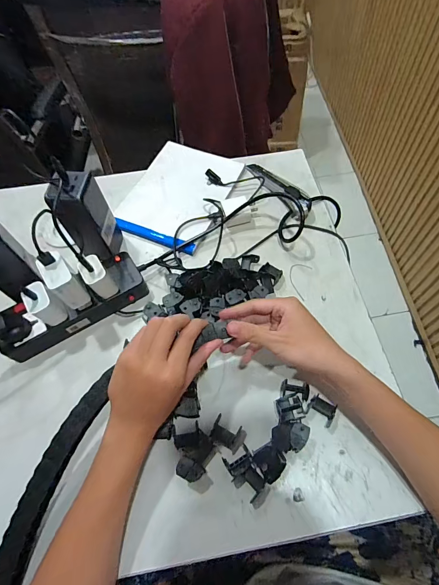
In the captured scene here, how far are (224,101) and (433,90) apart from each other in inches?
35.09

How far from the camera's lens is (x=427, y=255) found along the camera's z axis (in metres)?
1.217

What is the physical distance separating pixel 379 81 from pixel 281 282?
1528mm

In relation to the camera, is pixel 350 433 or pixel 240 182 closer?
pixel 350 433

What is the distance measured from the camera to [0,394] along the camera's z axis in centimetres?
44.1

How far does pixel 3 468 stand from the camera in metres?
0.397

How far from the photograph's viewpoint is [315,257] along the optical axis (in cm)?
51.4

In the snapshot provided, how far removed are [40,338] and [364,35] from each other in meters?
1.991

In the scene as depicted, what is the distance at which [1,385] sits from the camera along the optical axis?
0.449 metres

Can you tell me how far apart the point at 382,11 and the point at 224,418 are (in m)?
1.850

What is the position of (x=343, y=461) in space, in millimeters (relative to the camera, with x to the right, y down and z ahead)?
(149, 202, 367)

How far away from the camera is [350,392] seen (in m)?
0.334

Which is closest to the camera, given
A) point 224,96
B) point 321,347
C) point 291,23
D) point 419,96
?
point 321,347

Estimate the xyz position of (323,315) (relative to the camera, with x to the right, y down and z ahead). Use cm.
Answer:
(15.3, 3.3, 46.1)

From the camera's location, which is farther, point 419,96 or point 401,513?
point 419,96

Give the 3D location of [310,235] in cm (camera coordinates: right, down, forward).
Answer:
(15.5, -9.6, 53.7)

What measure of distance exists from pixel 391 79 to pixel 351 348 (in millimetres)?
1494

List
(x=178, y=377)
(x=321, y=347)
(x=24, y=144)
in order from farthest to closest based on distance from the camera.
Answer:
(x=24, y=144), (x=321, y=347), (x=178, y=377)

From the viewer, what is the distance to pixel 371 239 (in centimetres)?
154.2

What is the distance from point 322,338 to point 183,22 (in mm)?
635

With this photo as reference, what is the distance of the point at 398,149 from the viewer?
137.2 centimetres

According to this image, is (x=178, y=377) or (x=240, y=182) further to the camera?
(x=240, y=182)

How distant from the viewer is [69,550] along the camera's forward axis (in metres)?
0.305
